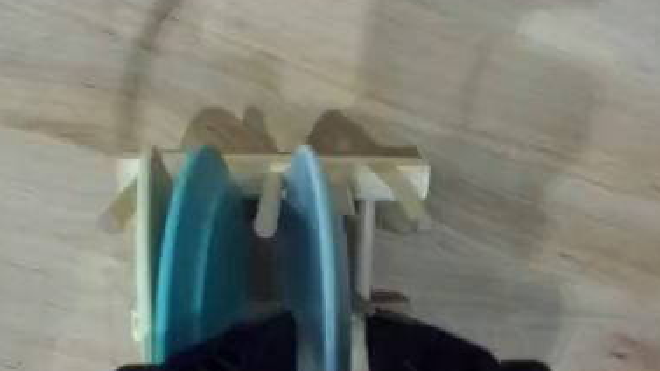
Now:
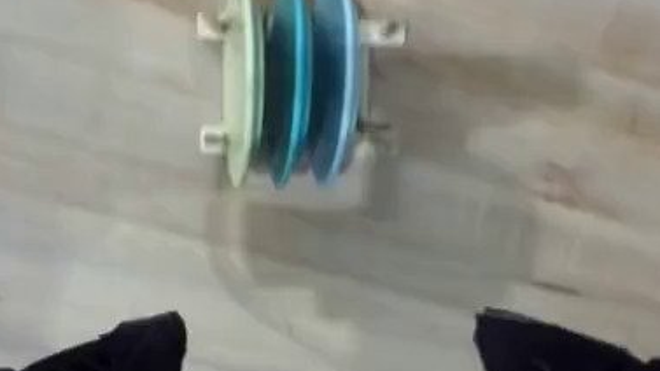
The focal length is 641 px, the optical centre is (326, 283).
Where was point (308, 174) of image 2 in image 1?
hidden
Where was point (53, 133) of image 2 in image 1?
out of view
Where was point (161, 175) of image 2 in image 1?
[85, 358]
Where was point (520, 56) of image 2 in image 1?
[597, 203]
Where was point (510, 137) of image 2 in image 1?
[572, 307]
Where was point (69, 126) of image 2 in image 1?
out of view
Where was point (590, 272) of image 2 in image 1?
out of view
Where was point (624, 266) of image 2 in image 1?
out of view
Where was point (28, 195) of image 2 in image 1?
out of view
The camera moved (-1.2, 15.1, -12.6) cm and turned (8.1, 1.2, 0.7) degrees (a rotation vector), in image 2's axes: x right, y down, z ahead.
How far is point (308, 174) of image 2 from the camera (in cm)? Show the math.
In image 1: hidden, so can't triangulate
Depth: about 42.6 cm
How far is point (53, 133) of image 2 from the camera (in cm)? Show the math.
In image 1: out of view, so can't triangulate
Depth: about 41.0 cm
